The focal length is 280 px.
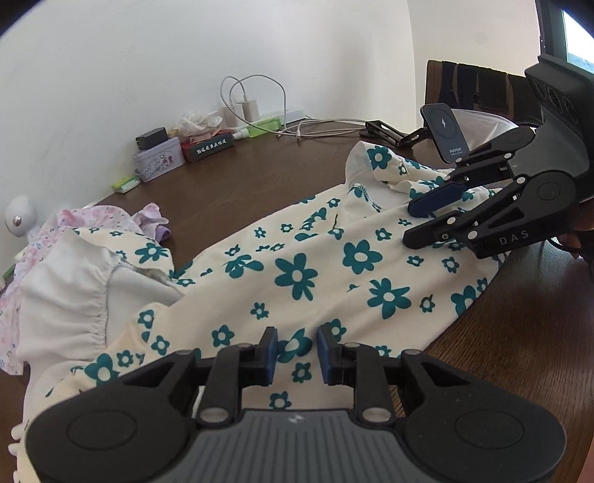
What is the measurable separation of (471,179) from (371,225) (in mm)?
102

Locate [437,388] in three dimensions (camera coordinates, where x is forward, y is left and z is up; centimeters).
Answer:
(6.5, -3.9, -3.3)

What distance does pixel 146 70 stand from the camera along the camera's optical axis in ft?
1.42

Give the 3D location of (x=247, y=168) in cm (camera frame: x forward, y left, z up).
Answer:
(44.0, 8.2, 16.9)

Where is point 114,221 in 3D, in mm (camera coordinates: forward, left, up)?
(302, 239, 62)

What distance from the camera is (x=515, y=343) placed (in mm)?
145

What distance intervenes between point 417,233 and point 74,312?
0.30 metres

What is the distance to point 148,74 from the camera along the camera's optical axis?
44.2cm

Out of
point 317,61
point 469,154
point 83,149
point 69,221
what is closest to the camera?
point 469,154

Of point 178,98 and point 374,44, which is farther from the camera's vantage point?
point 374,44

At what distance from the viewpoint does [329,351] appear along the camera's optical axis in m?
0.11

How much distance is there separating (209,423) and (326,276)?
0.15 metres

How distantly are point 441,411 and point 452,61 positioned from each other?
134.9 cm

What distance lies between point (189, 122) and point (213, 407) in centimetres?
60.1

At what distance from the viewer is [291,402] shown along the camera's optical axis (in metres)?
0.14

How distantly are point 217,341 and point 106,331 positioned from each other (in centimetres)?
11.1

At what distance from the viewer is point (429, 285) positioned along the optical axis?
0.18 metres

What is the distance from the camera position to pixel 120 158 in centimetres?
50.3

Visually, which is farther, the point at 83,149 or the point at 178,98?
the point at 178,98

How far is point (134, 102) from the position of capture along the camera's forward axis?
1.508 feet

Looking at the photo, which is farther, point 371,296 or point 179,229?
point 179,229

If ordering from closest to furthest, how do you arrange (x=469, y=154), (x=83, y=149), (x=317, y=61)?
1. (x=469, y=154)
2. (x=83, y=149)
3. (x=317, y=61)

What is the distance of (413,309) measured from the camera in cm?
17.4
